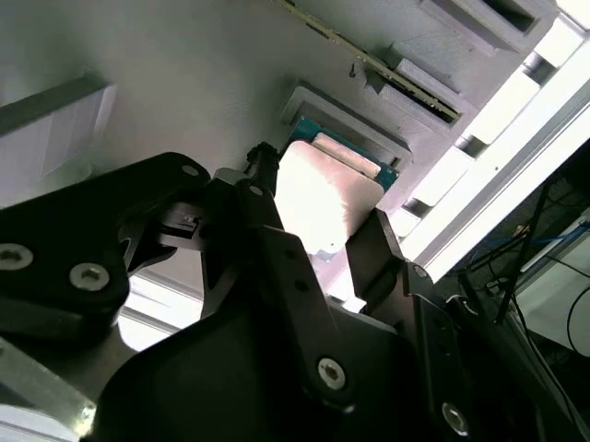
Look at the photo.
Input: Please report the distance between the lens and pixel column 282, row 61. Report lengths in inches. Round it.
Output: 6 in
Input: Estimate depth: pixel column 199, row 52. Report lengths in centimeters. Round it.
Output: 15 cm
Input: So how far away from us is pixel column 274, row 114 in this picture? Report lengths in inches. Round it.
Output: 6 in
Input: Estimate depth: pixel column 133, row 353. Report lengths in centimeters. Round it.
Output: 7 cm
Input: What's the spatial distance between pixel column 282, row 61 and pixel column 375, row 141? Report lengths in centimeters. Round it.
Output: 5 cm
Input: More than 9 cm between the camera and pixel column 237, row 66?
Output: yes
